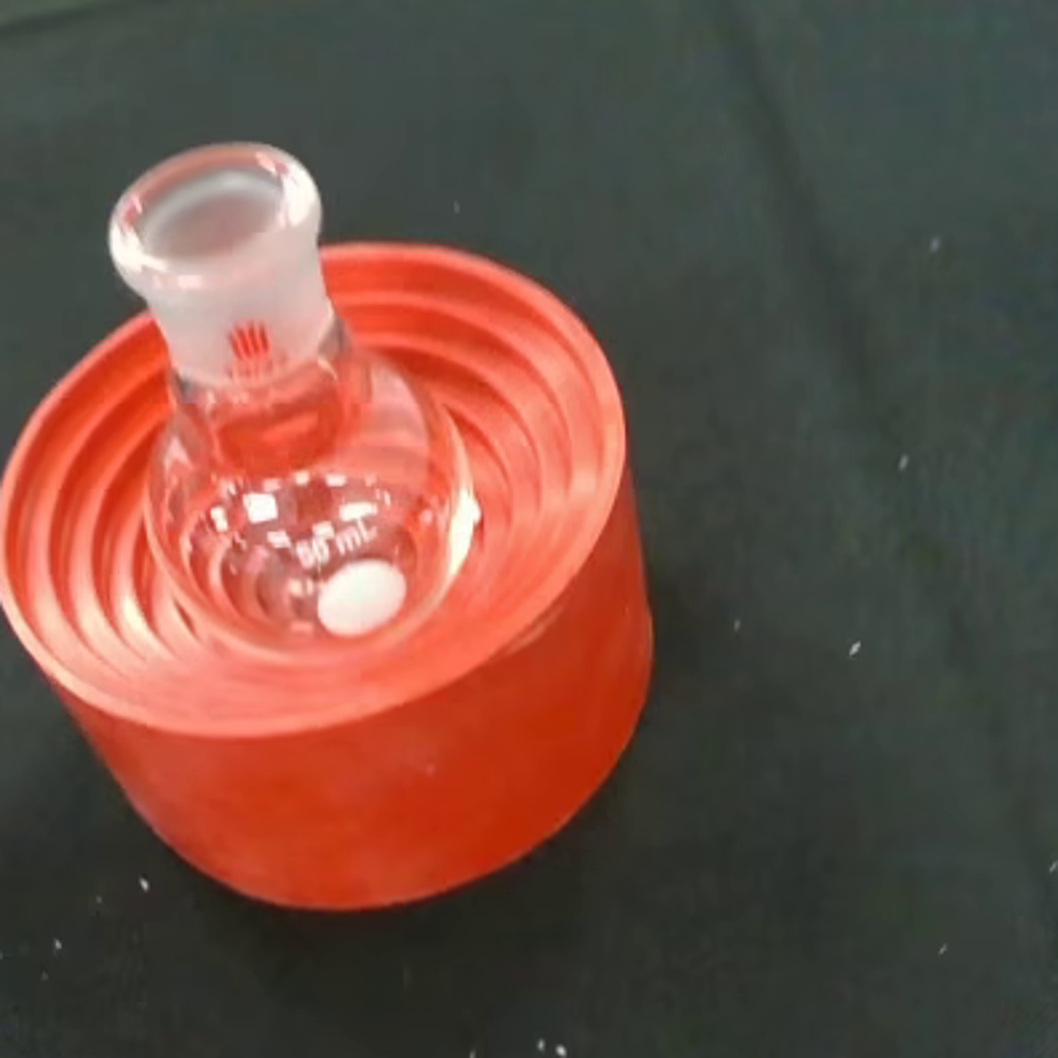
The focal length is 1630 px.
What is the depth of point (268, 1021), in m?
0.24
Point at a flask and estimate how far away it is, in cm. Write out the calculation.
Location: (308, 492)
Endpoints: (255, 145), (331, 644)
Span in the image = √((331 − 255)² + (644 − 145)²) = 505 px
Actual span ≈ 6.9 cm
Depth = focal length × actual span ÷ span in the image = 1630 × 6.9 ÷ 505 = 22.3 cm
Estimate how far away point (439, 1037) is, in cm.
22.9
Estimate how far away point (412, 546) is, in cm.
23.4
